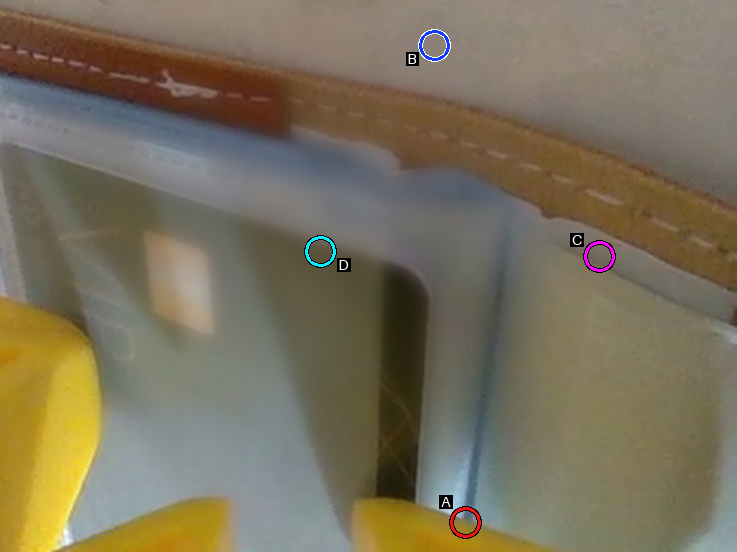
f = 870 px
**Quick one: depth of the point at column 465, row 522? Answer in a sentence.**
The camera is 84 millimeters from the point at column 465, row 522.

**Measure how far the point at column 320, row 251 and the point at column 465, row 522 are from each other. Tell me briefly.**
Looks like 29 millimeters.

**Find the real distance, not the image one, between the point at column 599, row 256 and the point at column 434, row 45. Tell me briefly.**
Looks like 23 millimeters.

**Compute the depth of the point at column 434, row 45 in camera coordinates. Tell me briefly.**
Depth: 75 millimeters.

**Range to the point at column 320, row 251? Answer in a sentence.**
The point at column 320, row 251 sits about 78 millimeters away.

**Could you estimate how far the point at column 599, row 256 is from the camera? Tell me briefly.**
Roughly 71 millimeters from the viewpoint.

